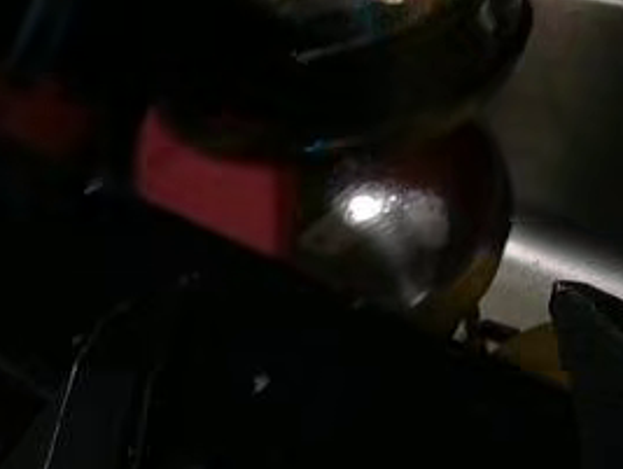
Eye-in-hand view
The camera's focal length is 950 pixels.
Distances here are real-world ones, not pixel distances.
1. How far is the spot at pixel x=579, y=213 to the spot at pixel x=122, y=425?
approximately 53.9 cm
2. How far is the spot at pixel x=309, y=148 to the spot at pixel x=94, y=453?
approximately 17.0 cm
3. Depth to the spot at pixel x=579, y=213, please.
approximately 58.8 cm
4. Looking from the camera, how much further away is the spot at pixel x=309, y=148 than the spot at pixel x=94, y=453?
approximately 16.5 cm
